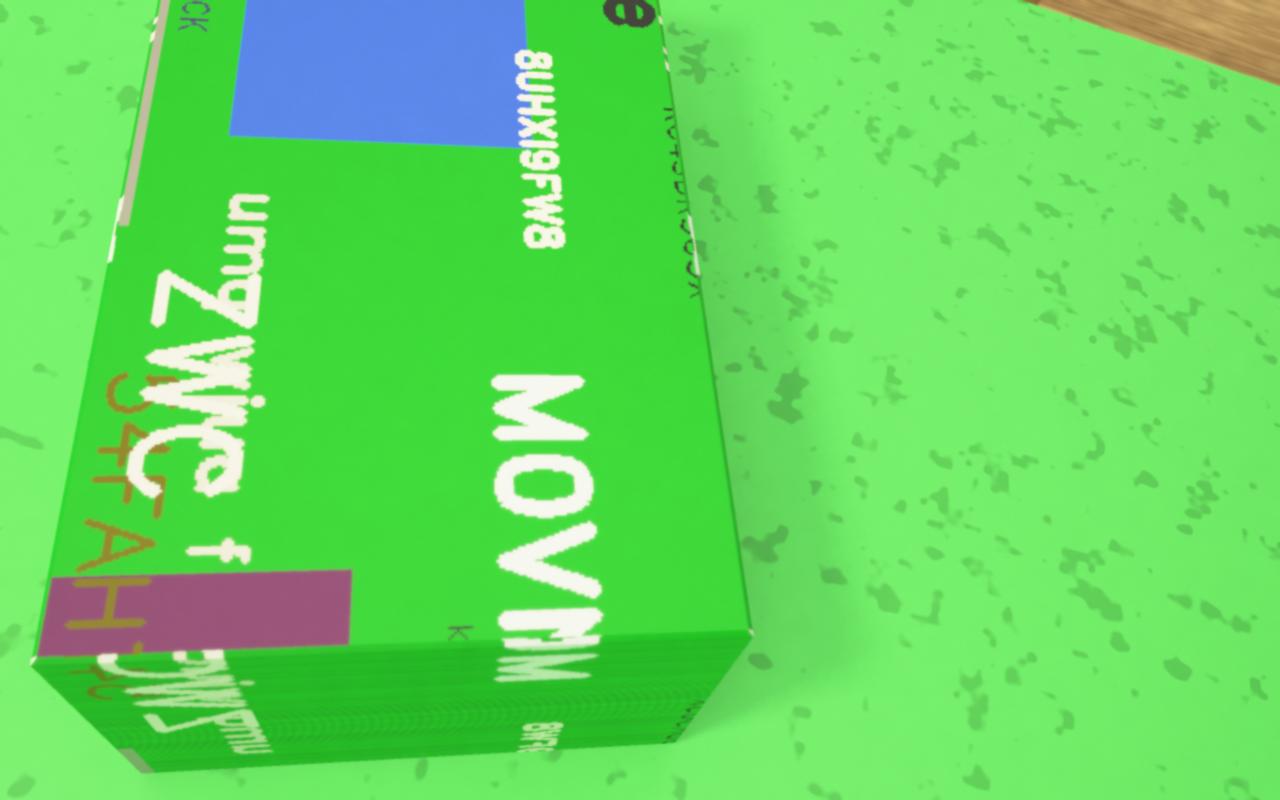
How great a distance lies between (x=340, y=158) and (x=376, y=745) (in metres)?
0.098

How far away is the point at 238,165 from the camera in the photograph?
0.583 feet

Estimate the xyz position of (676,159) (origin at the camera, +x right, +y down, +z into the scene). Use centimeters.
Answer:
(0.6, -4.3, 19.4)

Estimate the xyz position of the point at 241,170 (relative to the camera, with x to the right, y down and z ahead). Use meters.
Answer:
(-0.065, -0.037, 0.177)

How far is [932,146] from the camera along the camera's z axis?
0.966 ft

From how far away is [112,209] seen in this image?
24.3cm

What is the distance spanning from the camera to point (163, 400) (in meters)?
0.154

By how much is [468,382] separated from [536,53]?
0.238ft

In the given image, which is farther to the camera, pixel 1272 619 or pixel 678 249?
pixel 1272 619

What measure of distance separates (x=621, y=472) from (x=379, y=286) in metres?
0.048

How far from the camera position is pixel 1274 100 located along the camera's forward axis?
32.8cm

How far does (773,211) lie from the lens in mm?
273

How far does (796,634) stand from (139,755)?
4.68 inches

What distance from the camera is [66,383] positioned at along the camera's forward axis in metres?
0.220

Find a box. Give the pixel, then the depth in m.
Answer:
(397, 397), 0.160 m

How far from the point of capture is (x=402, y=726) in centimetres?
17.4

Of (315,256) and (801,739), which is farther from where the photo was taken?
(801,739)

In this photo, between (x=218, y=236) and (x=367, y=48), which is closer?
(x=218, y=236)
